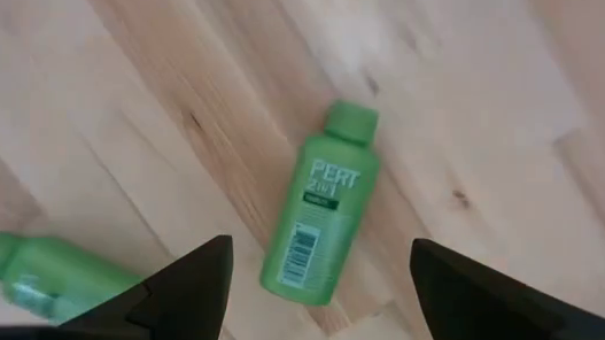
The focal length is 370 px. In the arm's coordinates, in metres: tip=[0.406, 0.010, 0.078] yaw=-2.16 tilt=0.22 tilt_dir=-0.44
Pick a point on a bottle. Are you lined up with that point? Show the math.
Bottle: at (334, 176)
Going straight down, the gripper lands at: (314, 210)
Gap right in the image ~ 0.008 m
Gap up in the image ~ 0.016 m
Image right, in the arm's axes = (cos(yaw), sin(yaw)) = (cos(-2.16), sin(-2.16)) = (-0.556, -0.831)
Image up, in the arm's axes = (-sin(yaw), cos(yaw)) = (0.831, -0.556)
Move = gap right * image right + gap up * image up = 0.008 * (-0.556, -0.831) + 0.016 * (0.831, -0.556) = (0.009, -0.016) m
New position = tip + move = (0.406, 0.010) + (0.009, -0.016) = (0.415, -0.006) m
Length of the move = sqrt(0.009**2 + (-0.016)**2) = 0.018 m
Lined up (within 0.02 m)? 0.018 < 0.02, so yes
